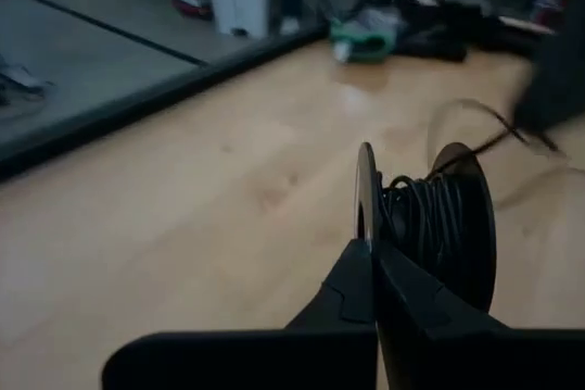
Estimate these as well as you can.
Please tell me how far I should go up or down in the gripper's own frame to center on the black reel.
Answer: 0.002 m up
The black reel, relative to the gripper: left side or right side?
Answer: Right
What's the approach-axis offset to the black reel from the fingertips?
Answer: 0.029 m
